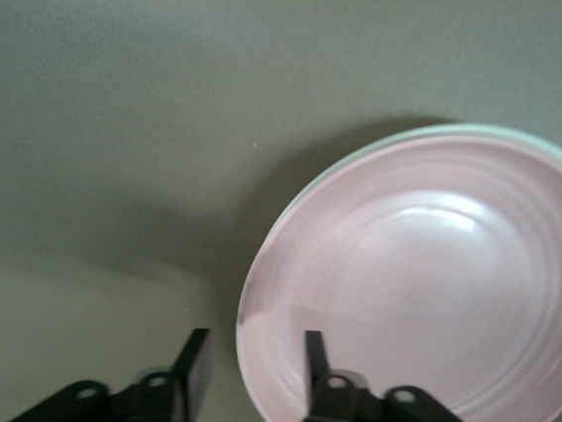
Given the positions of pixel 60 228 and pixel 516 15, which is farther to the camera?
pixel 60 228

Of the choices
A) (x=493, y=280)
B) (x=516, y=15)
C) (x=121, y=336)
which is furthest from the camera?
(x=121, y=336)

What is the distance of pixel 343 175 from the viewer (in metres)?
0.165

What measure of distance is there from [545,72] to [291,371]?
0.196 m

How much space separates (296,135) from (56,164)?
0.125 meters

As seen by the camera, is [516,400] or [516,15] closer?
[516,15]

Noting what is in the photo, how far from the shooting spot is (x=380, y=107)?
186mm

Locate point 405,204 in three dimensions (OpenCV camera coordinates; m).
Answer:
(0.060, -0.003, 0.186)

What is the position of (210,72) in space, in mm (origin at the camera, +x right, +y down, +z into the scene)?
(-33, -65, 183)

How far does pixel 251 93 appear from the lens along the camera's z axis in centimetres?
18.5

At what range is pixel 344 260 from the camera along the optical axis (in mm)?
196

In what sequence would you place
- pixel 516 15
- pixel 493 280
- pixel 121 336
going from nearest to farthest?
pixel 516 15
pixel 493 280
pixel 121 336

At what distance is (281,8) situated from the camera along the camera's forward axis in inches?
6.84

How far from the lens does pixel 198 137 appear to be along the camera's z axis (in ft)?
0.630

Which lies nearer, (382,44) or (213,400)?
(382,44)

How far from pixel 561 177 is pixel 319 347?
13.3cm

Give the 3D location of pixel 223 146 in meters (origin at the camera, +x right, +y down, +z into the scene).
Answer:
(-0.029, -0.032, 0.193)

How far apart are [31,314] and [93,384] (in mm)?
149

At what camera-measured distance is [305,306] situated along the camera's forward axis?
202mm

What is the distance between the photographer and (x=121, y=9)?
17.5 centimetres

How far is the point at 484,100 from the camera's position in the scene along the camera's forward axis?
0.606 ft

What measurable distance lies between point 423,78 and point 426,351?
0.478 feet

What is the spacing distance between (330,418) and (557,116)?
183 millimetres
